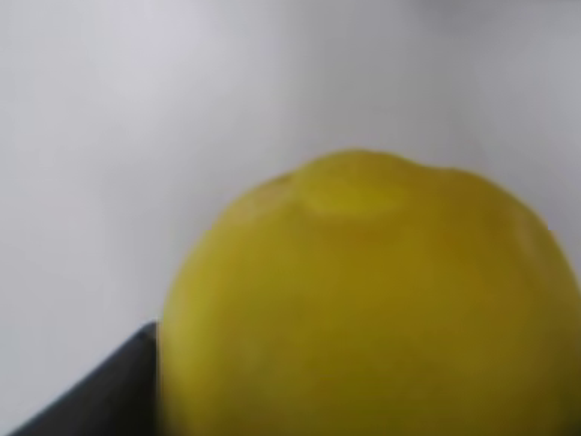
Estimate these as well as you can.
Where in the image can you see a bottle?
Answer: The camera can't see the bottle from here.
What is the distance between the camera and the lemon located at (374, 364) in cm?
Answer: The lemon located at (374, 364) sits about 8.3 cm away.
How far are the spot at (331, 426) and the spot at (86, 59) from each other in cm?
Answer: Somewhere around 17.2 cm.
